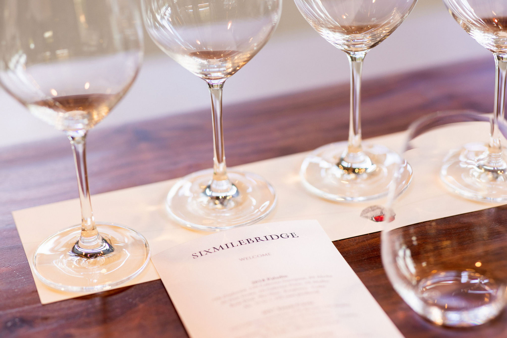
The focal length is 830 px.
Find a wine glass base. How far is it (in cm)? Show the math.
Pixel: (91, 269)
Edge pixels: (33, 267), (149, 252)
Apparent span = √((149 - 33)² + (267 - 252)²) = 117 px
Physical span ≈ 7.4 cm
Distance from the camera = focal length × physical span / apparent span = 830 × 7.4 / 117 = 52.5 cm
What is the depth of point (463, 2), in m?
0.568
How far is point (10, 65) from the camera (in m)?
0.454
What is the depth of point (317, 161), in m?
0.650
